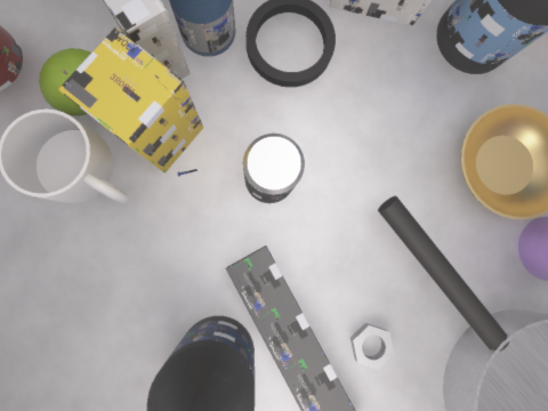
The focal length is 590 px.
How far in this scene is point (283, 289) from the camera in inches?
23.14

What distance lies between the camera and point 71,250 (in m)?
0.623

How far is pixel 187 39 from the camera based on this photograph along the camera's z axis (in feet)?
1.970

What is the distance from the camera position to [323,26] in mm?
622

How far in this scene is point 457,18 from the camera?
1.908ft

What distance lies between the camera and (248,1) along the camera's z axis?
0.645 m

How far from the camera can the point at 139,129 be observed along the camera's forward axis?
444mm

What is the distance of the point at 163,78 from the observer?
17.58 inches
